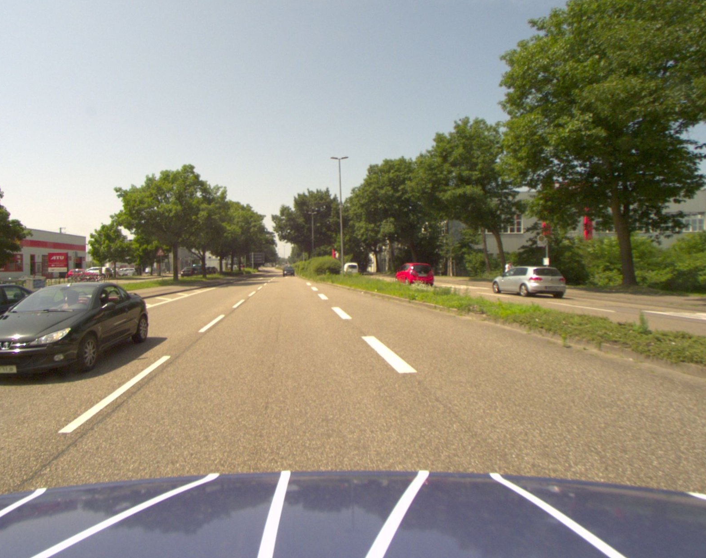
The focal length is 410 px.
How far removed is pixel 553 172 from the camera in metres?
28.3

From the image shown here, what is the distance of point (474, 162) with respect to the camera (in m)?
34.8

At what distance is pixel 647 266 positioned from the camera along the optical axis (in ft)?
123

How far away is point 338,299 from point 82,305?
1215cm

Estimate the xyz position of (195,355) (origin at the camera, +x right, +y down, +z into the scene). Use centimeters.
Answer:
(-308, 148, 751)

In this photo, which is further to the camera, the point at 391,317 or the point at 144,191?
the point at 144,191

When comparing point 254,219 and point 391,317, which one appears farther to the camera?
point 254,219

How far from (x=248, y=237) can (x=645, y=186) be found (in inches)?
1736

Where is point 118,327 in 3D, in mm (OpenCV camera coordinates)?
(-4292, 894, 6862)

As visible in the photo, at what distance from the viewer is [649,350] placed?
6.79m

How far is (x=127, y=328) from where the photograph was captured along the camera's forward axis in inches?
292

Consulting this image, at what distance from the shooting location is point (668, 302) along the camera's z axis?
60.9 ft

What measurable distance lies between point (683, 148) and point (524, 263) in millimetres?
19622

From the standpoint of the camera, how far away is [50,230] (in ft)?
176

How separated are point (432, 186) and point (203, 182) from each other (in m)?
20.4

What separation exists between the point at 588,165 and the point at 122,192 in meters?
32.0

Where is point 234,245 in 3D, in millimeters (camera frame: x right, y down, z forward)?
(-17135, -4733, 55794)

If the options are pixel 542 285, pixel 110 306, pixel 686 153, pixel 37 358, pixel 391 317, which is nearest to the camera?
pixel 37 358

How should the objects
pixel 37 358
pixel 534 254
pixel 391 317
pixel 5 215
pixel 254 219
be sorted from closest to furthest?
pixel 37 358 < pixel 391 317 < pixel 5 215 < pixel 534 254 < pixel 254 219

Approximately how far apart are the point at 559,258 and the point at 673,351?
3422cm

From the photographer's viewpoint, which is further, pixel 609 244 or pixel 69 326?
pixel 609 244

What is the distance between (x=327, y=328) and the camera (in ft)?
35.1

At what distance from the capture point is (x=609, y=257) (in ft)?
130
